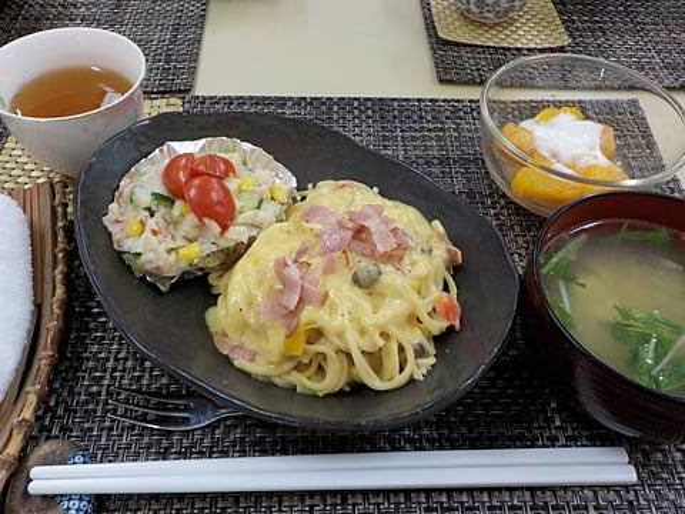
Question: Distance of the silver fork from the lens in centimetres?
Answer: approximately 41.6 centimetres

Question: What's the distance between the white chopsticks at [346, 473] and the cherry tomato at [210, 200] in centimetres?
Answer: approximately 13.8 centimetres

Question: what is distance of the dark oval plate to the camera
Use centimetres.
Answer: approximately 44.7 centimetres

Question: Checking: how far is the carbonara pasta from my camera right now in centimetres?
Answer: approximately 42.0 centimetres

